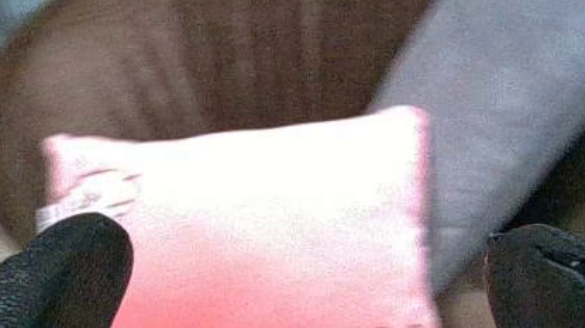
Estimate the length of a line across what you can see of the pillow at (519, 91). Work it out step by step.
True span ≈ 19.5 cm
Opposite edges: (423, 18), (577, 135)
Span in the image = √((577 − 423)² + (135 − 18)²) = 193 px
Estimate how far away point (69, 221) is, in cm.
8.2
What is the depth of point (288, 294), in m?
0.49
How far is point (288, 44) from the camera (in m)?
0.80
